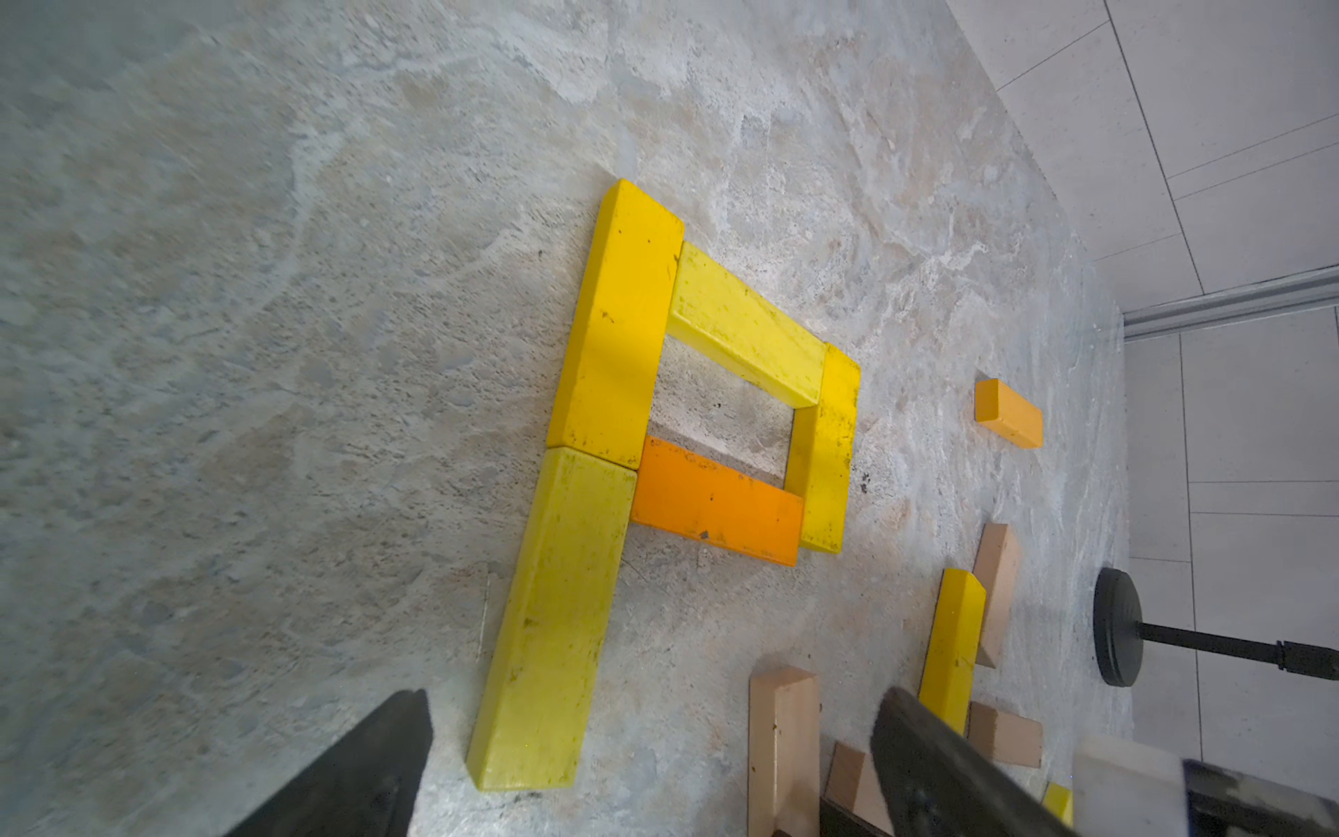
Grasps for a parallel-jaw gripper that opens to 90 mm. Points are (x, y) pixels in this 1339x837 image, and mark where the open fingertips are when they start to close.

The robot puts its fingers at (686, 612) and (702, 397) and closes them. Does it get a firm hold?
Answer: Yes

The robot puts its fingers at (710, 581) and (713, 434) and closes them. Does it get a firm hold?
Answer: Yes

